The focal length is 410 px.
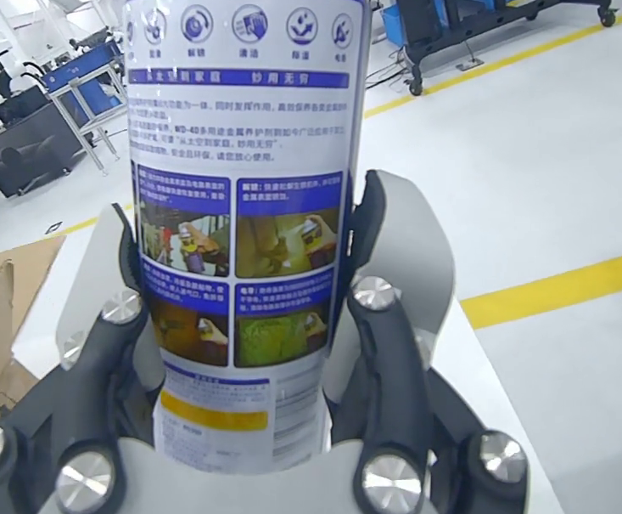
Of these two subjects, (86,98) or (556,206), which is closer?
(556,206)

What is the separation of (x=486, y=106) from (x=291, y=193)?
205.8 cm

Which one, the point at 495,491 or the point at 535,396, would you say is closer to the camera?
the point at 495,491

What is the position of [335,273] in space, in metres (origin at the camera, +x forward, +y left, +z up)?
(0.104, -0.005, -0.004)

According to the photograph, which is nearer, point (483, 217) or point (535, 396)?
point (535, 396)

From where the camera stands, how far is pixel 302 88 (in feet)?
0.265

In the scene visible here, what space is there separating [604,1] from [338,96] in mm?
2673

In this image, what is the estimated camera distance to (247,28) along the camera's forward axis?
7.3 centimetres

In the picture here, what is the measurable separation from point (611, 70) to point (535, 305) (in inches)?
51.31

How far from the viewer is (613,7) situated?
2144 millimetres

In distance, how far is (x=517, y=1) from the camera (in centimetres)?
230.0

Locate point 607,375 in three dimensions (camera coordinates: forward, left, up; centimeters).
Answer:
(88.6, -59.4, -23.9)

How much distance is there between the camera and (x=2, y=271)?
0.197 meters

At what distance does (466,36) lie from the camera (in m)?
2.305

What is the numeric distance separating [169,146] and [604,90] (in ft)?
6.632

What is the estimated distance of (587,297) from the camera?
1.018m

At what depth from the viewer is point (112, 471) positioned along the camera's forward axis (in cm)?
5.7
